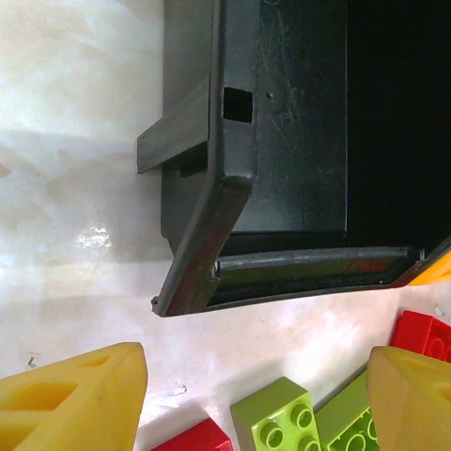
Q: Should a rope on the red lego seen at (422, 334) be pulled rightwards to centre it in the frame?
A: No
Q: Counting pixel columns from the left edge, does the red lego seen at (422, 334) come before the middle column?
A: No
